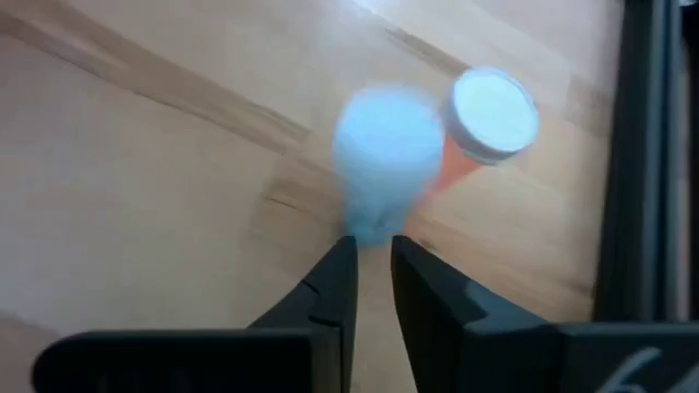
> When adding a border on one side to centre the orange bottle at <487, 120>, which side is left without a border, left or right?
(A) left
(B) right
(A) left
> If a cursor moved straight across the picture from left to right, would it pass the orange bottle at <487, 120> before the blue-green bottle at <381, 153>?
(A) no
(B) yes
(A) no
